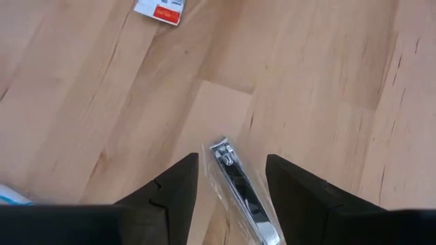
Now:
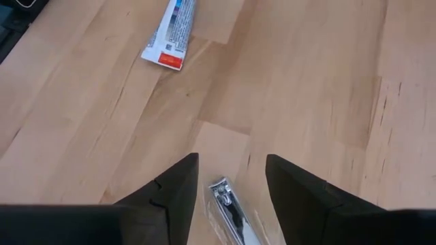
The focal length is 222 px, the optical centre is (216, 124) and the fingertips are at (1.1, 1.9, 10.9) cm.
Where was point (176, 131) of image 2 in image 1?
[174, 91]
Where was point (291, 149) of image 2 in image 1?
[295, 110]
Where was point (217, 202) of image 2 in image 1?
[218, 163]
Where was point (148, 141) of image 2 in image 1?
[145, 101]
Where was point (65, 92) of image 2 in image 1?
[53, 50]
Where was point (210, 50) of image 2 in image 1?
[210, 3]
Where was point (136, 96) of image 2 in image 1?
[131, 54]
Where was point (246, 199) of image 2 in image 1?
[248, 160]
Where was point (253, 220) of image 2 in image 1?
[254, 180]
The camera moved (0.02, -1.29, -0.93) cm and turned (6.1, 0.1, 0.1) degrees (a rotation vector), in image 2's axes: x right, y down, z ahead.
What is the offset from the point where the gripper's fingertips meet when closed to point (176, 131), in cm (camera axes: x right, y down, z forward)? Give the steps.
In image 1: (174, 91)
Lens distortion: small
Corrected for the turn = (174, 91) rotated by (-6.1, -0.1, -0.1) degrees = (174, 115)
Disparity in y = 115 − 131 = -16 px
Pixels from centre = 115 − 124 = -9 px
Depth = (focal length × move down − pixels from centre × move ahead) / disparity = (222 × (-1.29) − (-9) × (-0.93)) / (-16) = (-286.38 − 8.37) / (-16) = -294.75 / (-16) = 18.4 cm
Right of the camera = (x − centre x) × depth / focal length = (176 − 216) × 18.4 / 222 = -3.3 cm
Down from the camera = (y − centre y) × depth / focal length = (131 − 124) × 18.4 / 222 = 0.6 cm
From the fingertips = (right, down, depth) − fingertips = (-3.3, 0.6, 18.4) − (1.1, 1.9, 10.9) = (-4.4, -1.3, 7.5) cm
If I closed now, would that point be between the fingertips? no
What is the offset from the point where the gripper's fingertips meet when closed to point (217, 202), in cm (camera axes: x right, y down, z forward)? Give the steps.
In image 1: (218, 163)
Lens distortion: small
Corrected for the turn = (218, 163) rotated by (-6.1, -0.1, -0.1) degrees = (218, 188)
Disparity in y = 188 − 202 = -14 px
Pixels from centre = 188 − 124 = 64 px
Depth = (focal length × move down − pixels from centre × move ahead) / disparity = (222 × (-1.29) − 64 × (-0.93)) / (-14) = (-286.38 − (-59.52)) / (-14) = -226.86 / (-14) = 16.2 cm
Right of the camera = (x − centre x) × depth / focal length = (217 − 216) × 16.2 / 222 = 0.1 cm
Down from the camera = (y − centre y) × depth / focal length = (202 − 124) × 16.2 / 222 = 5.7 cm
From the fingertips = (right, down, depth) − fingertips = (0.1, 5.7, 16.2) − (1.1, 1.9, 10.9) = (-1.0, 3.8, 5.3) cm
If I closed now, would that point be between the fingertips? no
